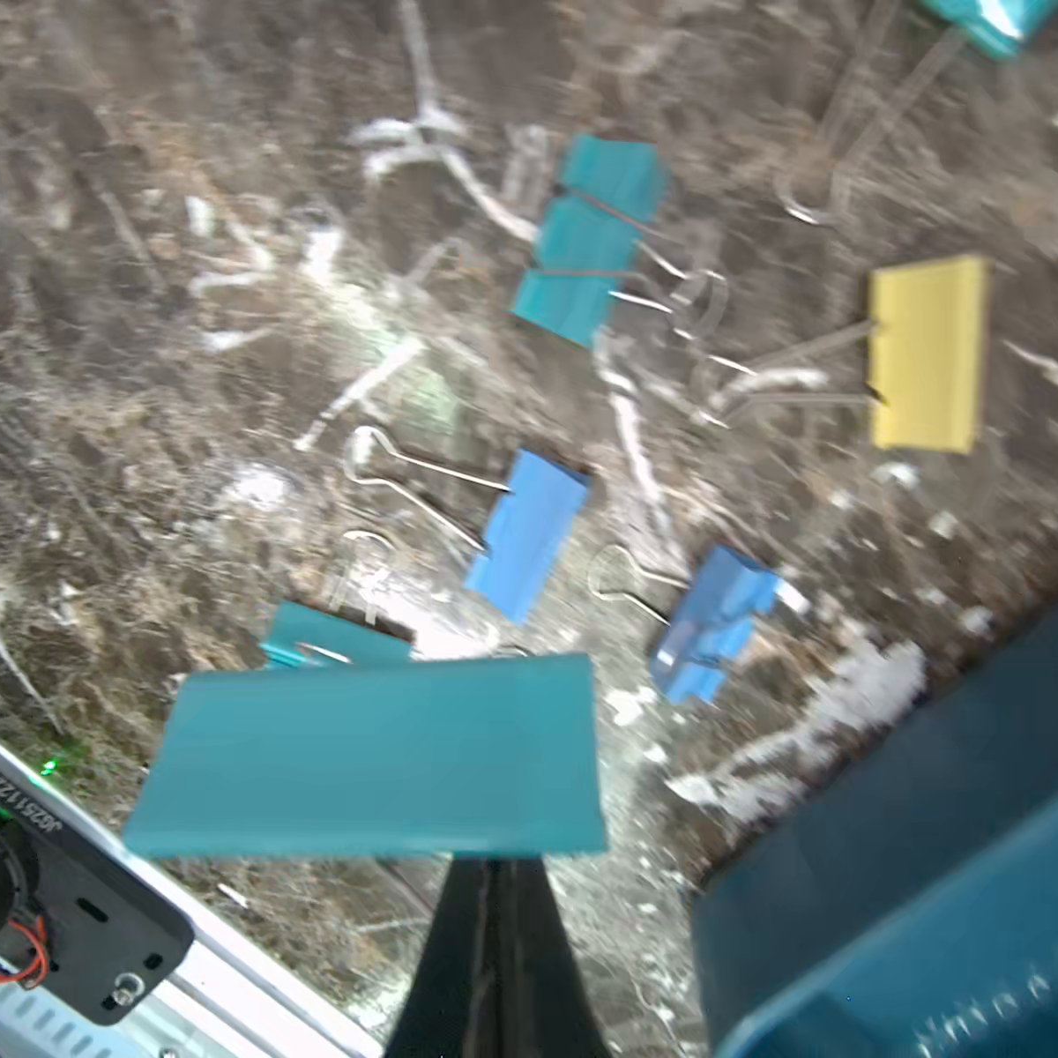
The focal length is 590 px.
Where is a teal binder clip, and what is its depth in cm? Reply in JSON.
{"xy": [613, 178], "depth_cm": 16.7}
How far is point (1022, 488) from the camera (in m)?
0.198
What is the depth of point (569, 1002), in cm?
6.1
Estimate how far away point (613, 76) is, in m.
0.172
